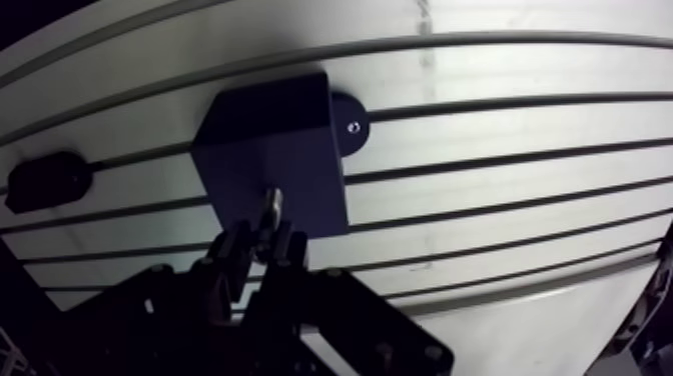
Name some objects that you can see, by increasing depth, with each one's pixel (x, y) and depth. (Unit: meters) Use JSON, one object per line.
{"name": "dark blue box", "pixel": [250, 141], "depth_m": 0.185}
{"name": "black plastic part", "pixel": [351, 121], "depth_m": 0.246}
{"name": "black plastic part", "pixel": [59, 178], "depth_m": 0.263}

